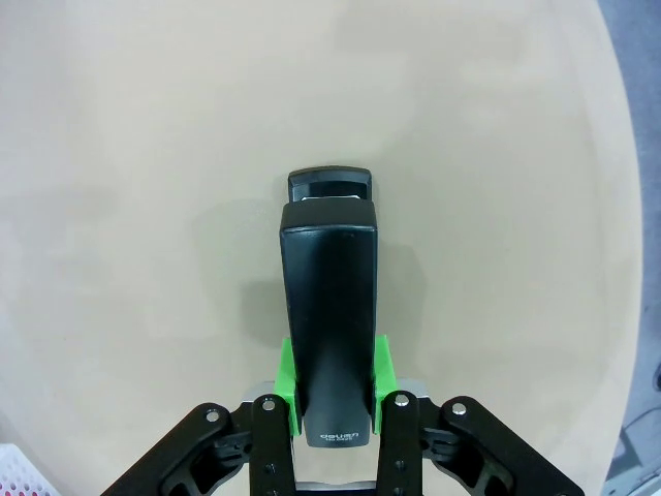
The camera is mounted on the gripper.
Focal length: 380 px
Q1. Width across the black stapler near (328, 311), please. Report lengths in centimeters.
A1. 2.5 cm

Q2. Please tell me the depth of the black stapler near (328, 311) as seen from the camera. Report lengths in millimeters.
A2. 106 mm

